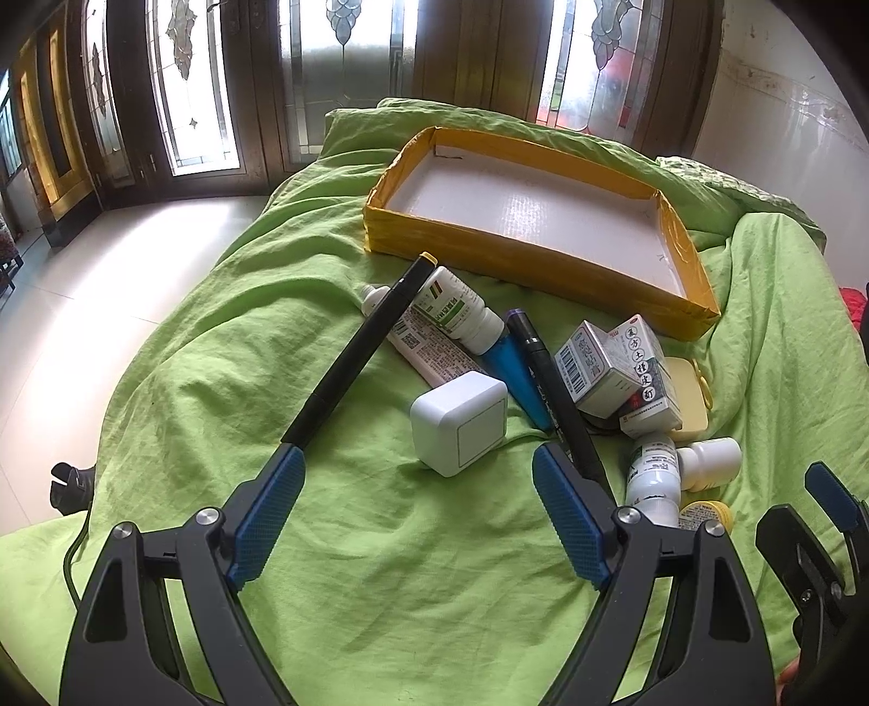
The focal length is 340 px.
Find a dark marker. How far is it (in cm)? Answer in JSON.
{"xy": [549, 380], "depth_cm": 17.8}
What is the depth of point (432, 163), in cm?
35.0
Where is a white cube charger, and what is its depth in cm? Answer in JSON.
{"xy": [459, 427], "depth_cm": 14.5}
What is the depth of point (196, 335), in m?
0.20
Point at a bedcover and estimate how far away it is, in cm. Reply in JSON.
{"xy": [381, 598], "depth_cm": 11.9}
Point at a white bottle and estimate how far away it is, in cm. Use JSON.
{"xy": [462, 310], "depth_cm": 20.0}
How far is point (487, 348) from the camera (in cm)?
20.9
